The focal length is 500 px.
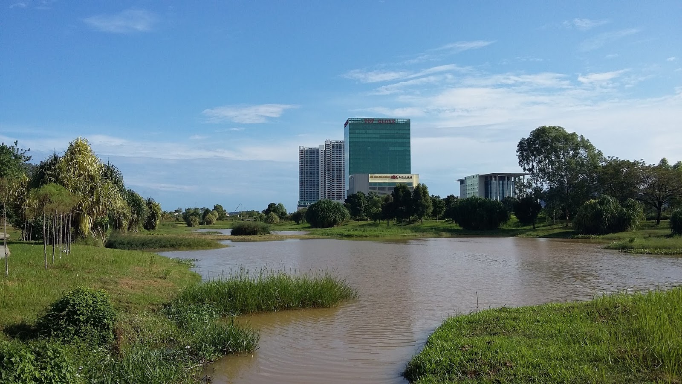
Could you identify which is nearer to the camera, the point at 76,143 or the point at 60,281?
the point at 60,281

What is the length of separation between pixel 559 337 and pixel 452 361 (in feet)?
5.97

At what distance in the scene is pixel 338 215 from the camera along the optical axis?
227 feet

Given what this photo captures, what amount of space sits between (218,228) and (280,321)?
63.0 m

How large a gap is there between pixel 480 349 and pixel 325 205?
207 ft

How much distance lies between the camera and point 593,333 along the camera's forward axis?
7027 millimetres

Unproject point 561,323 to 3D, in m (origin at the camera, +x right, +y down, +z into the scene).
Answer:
(3.53, 2.10, 7.95)

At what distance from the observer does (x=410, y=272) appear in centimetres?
1931

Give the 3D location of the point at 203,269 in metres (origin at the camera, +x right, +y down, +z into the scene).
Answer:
(-5.52, 3.08, 19.81)

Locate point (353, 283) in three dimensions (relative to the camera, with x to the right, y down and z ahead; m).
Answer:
(0.39, 2.92, 15.72)

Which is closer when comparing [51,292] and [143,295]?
[51,292]

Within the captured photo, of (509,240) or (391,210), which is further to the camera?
(391,210)

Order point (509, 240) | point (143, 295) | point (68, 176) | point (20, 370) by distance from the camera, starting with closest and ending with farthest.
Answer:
point (20, 370) → point (143, 295) → point (68, 176) → point (509, 240)

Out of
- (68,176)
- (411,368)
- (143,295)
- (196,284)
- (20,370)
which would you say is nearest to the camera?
(20,370)

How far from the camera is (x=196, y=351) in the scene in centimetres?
732

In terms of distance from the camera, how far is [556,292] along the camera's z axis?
14.1 m

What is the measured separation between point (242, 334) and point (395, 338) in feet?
9.33

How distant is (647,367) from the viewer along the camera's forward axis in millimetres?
5609

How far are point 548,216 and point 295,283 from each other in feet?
174

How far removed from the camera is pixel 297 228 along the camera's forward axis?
72250mm

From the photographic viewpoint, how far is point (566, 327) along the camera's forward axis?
24.9 feet

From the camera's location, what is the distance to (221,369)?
7094mm

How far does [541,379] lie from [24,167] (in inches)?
1245
